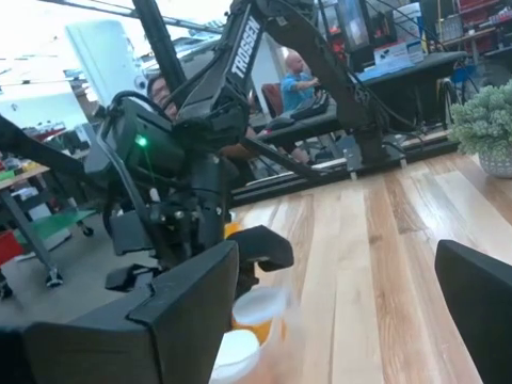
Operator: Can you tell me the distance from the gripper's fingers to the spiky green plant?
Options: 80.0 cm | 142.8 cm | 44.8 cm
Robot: 44.8 cm
